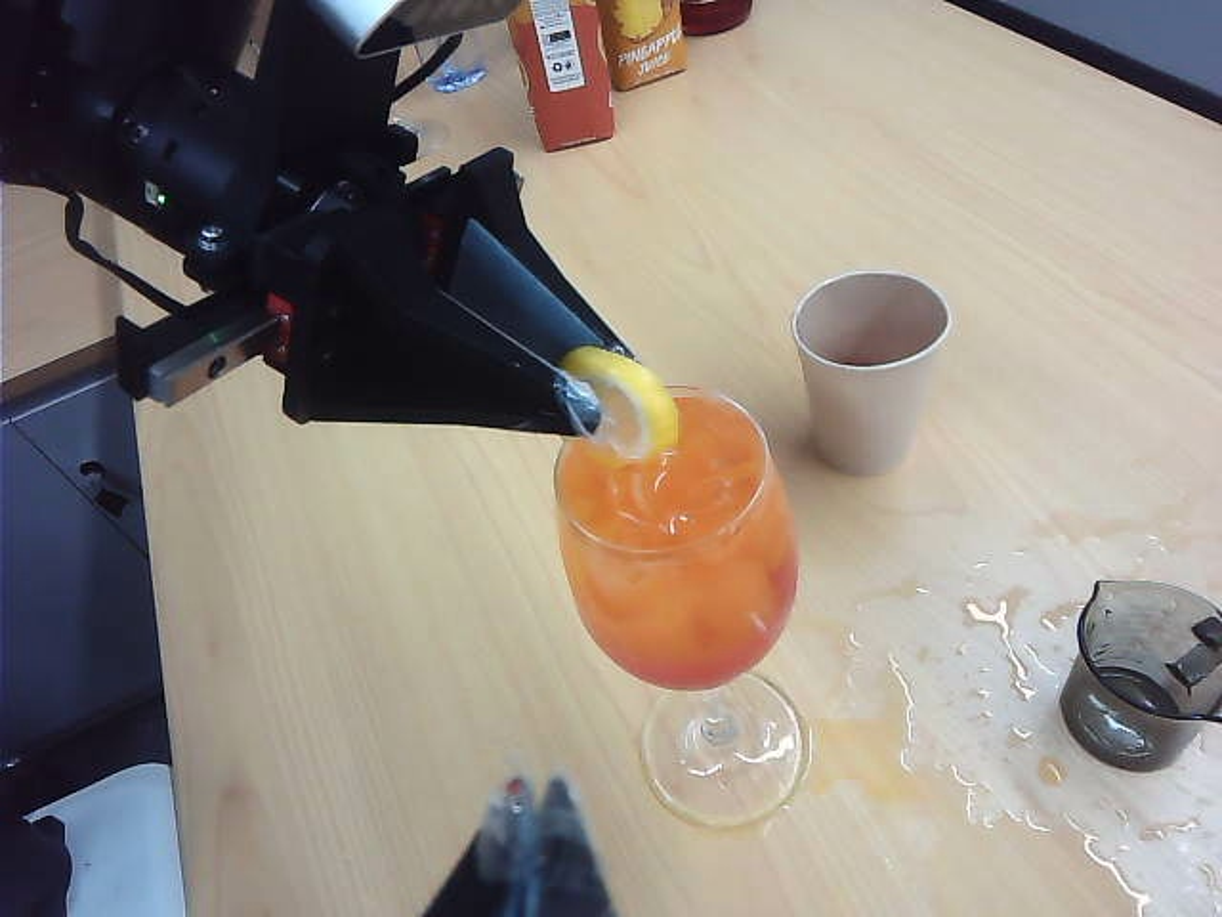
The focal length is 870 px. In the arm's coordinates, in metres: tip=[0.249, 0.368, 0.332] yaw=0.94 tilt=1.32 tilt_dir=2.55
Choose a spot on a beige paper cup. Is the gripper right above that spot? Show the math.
Beige paper cup: pixel (869, 373)
Spot straight below the gripper: below the picture
Gap right in the picture: about 0.095 m
Gap up in the picture: about 0.280 m
Picture right, in the arm's axes = (cos(yaw), sin(yaw)) = (cos(0.94), sin(0.94)) = (0.590, 0.808)
Picture up, in the arm's axes = (-sin(yaw), cos(yaw)) = (-0.808, 0.590)
Move = gap right * picture right + gap up * picture up = 0.095 * (0.590, 0.808) + 0.280 * (-0.808, 0.590) = (-0.170, 0.242) m
New position = tip + move = (0.249, 0.368) + (-0.170, 0.242) = (0.079, 0.610) m
Distance to move = sqrt((-0.170)^2 + 0.242^2) = 0.296 m
Lined up (within 0.02 m)? 0.296 >= 0.02, so no
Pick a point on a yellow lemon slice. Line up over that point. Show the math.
Yellow lemon slice: pixel (629, 400)
Spot straight below the gripper: below the picture
Gap right in the picture: about -0.004 m
Gap up in the picture: about 0.155 m
Picture right, in the arm's axes = (cos(yaw), sin(yaw)) = (cos(0.94), sin(0.94)) = (0.590, 0.808)
Picture up, in the arm's axes = (-sin(yaw), cos(yaw)) = (-0.808, 0.590)
Move = gap right * picture right + gap up * picture up = -0.004 * (0.590, 0.808) + 0.155 * (-0.808, 0.590) = (-0.128, 0.088) m
New position = tip + move = (0.249, 0.368) + (-0.128, 0.088) = (0.121, 0.456) m
Distance to move = sqrt((-0.128)^2 + 0.088^2) = 0.155 m
Lined up before moving (within 0.02 m)? 0.155 >= 0.02, so no
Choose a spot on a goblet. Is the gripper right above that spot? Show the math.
Goblet: pixel (678, 554)
Spot straight below the gripper: below the picture
Gap right in the picture: about 0.008 m
Gap up in the picture: about 0.106 m
Picture right, in the arm's axes = (cos(yaw), sin(yaw)) = (cos(0.94), sin(0.94)) = (0.590, 0.808)
Picture up, in the arm's axes = (-sin(yaw), cos(yaw)) = (-0.808, 0.590)
Move = gap right * picture right + gap up * picture up = 0.008 * (0.590, 0.808) + 0.106 * (-0.808, 0.590) = (-0.081, 0.069) m
New position = tip + move = (0.249, 0.368) + (-0.081, 0.069) = (0.168, 0.437) m
Distance to move = sqrt((-0.081)^2 + 0.069^2) = 0.106 m
Lined up (within 0.02 m)? 0.106 >= 0.02, so no
